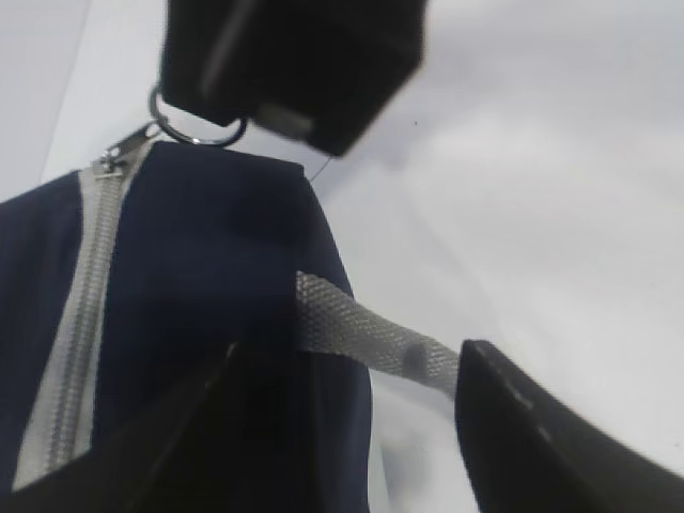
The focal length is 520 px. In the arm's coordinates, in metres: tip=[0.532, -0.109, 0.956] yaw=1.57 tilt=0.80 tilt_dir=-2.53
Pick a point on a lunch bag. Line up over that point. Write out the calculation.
Lunch bag: at (213, 246)
Where the gripper would land: (520, 390)
Gap right in the picture ≈ -0.034 m
Gap up in the picture ≈ 0.036 m
Picture right, in the arm's axes = (cos(yaw), sin(yaw)) = (cos(1.57), sin(1.57)) = (0.001, 1.000)
Picture up, in the arm's axes = (-sin(yaw), cos(yaw)) = (-1.000, 0.001)
Move = gap right × picture right + gap up × picture up = -0.034 × (0.001, 1.000) + 0.036 × (-1.000, 0.001) = (-0.036, -0.034) m
Goal = tip + move = (0.532, -0.109) + (-0.036, -0.034) = (0.496, -0.143) m
Length of the move = √((-0.036)² + (-0.034)²) = 0.050 m
Lined up already (within 0.02 m)? 0.050 ≥ 0.02, so no
